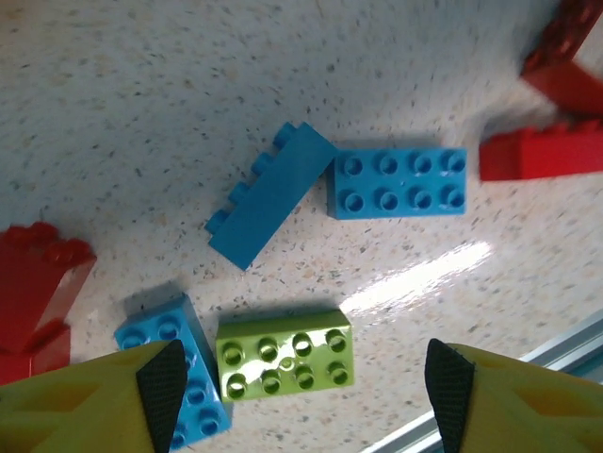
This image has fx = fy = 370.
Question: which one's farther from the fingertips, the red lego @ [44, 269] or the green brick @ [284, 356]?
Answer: red lego

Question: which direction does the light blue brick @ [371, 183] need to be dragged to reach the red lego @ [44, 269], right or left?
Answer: left

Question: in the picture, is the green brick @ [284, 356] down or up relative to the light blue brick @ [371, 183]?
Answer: down

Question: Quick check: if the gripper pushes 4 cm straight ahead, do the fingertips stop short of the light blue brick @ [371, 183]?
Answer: Yes

